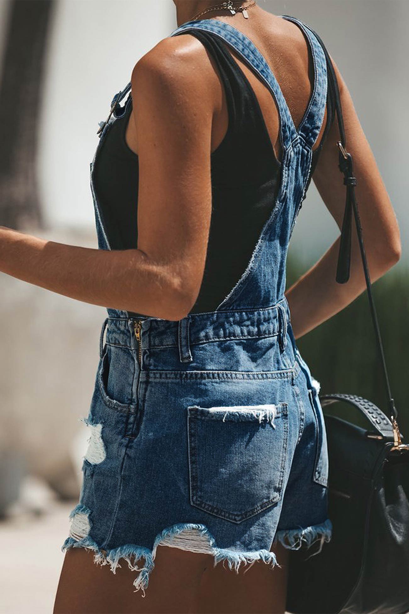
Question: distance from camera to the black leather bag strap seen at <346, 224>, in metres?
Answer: Approximately 1.77m.

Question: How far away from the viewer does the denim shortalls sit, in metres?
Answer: Approximately 1.58m.

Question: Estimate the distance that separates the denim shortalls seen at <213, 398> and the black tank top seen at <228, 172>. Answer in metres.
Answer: Approximately 0.29m.

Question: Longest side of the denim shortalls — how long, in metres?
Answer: Approximately 0.78m.

